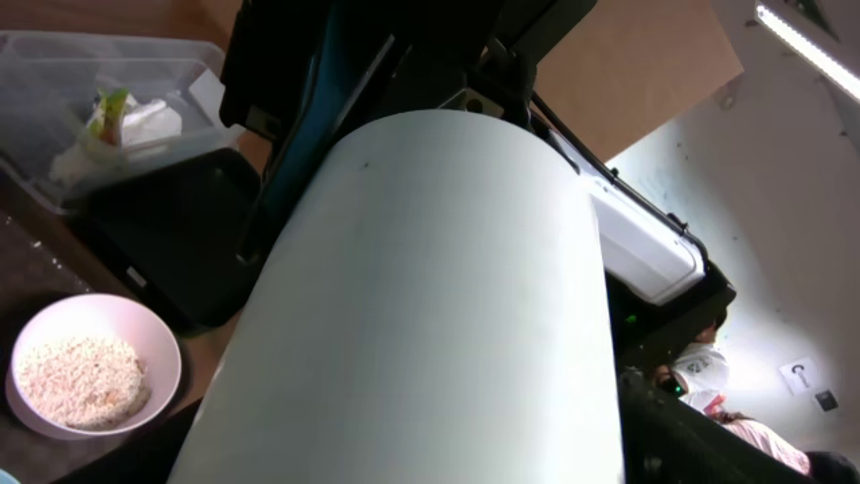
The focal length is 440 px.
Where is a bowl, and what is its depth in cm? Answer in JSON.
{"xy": [90, 315], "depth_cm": 37.3}
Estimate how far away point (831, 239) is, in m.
2.89
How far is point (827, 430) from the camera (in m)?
3.16
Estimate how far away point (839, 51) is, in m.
2.54
